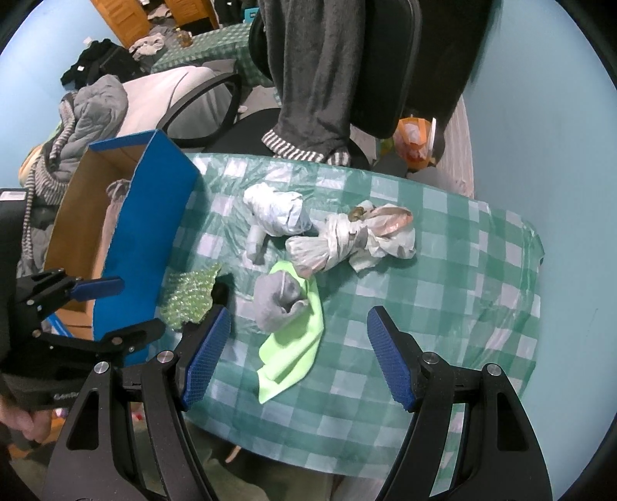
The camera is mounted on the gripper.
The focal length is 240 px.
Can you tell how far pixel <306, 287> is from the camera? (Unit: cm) around 26.3 cm
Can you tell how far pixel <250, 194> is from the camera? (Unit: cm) around 27.3 cm
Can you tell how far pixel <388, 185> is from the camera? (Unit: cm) around 28.1 cm
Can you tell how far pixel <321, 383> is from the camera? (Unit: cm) around 23.5 cm
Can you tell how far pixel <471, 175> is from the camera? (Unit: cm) around 56.0 cm
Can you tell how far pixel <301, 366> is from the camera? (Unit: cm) around 23.7 cm
